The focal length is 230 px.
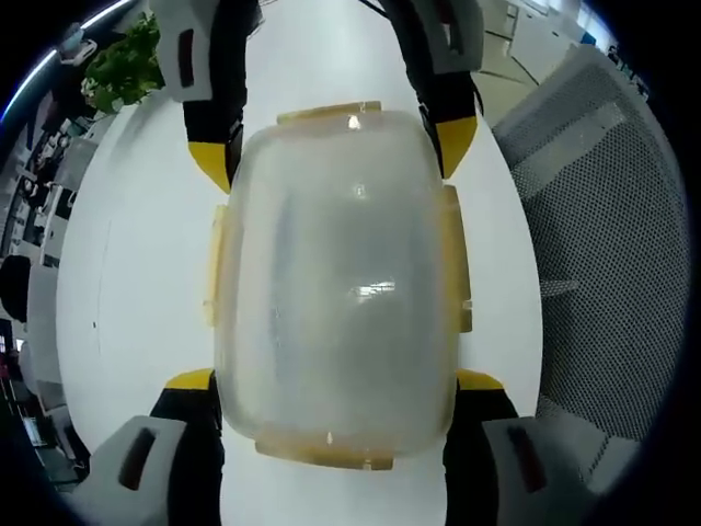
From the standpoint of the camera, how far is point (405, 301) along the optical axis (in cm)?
8.7

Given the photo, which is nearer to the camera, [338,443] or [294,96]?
[338,443]

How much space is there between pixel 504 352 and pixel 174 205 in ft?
1.16

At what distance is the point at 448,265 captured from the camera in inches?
3.54

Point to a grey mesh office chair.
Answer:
(604, 219)

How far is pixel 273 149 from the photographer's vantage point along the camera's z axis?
0.381ft

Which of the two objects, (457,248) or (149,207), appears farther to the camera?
(149,207)

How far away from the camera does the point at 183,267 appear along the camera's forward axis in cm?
19.0

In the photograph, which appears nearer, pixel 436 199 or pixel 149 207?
pixel 436 199

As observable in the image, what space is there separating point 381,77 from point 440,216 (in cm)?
23.2

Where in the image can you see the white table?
[142,240]

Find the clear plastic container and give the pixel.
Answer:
[341,275]

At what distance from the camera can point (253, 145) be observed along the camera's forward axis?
12.0 cm

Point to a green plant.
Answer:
[126,60]

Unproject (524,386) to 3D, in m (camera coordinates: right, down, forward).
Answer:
(0.142, 0.095, 0.121)

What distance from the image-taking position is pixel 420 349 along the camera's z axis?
0.08 meters

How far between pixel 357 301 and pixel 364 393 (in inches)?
1.46

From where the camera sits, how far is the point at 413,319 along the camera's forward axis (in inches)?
3.35

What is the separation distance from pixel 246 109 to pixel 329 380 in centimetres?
30.8

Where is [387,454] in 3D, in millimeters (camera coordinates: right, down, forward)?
(18, 80, 73)

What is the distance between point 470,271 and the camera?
0.492 feet
